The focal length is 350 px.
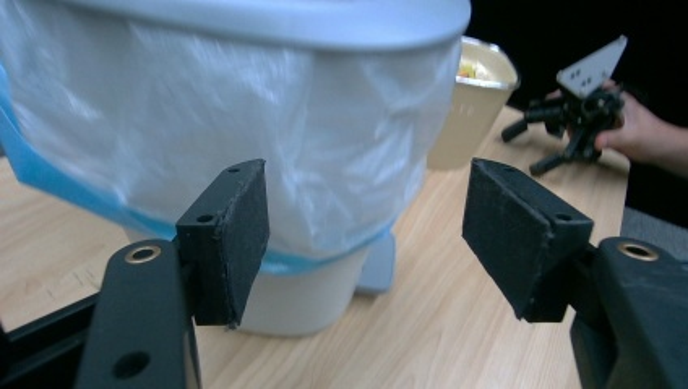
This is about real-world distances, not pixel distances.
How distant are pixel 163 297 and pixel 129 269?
0.01m

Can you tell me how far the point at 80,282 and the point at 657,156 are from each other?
0.69m

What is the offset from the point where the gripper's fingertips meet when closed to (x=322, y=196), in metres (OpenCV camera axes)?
(-0.014, 0.006, 0.042)

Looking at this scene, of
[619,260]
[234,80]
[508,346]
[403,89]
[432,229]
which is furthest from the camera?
[432,229]

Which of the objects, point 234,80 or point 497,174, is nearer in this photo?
point 497,174

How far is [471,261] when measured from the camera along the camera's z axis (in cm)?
37.2

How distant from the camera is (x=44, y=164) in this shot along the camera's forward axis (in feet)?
0.49

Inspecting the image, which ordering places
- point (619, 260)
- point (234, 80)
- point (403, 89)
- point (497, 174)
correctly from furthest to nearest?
1. point (403, 89)
2. point (234, 80)
3. point (497, 174)
4. point (619, 260)

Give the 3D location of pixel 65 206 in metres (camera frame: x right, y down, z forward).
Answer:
(-0.282, 0.012, 0.353)

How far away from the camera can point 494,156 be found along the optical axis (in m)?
0.53

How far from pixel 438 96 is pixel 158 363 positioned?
0.15 m

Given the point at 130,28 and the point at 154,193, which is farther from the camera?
the point at 154,193

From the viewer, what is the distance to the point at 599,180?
0.51 meters

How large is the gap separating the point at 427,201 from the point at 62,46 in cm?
37.4

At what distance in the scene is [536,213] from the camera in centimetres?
7.8

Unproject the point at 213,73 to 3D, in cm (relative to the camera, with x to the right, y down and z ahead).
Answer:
(-4.3, -4.0, 11.4)

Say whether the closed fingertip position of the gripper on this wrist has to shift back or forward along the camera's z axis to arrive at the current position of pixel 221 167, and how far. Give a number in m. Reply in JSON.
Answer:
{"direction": "forward", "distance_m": 0.024}

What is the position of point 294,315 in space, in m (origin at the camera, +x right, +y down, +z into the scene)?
(-0.037, 0.090, 0.263)

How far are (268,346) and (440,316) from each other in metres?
0.15

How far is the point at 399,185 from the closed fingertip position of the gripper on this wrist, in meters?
0.07

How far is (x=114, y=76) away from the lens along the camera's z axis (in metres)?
0.12

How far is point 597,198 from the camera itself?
0.48 meters

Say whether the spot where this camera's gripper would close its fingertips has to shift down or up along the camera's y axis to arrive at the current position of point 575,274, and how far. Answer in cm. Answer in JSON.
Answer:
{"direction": "down", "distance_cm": 2.2}

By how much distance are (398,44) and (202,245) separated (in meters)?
0.09

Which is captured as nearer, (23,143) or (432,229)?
(23,143)

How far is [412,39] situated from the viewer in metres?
0.12

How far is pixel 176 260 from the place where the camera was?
7.0 cm
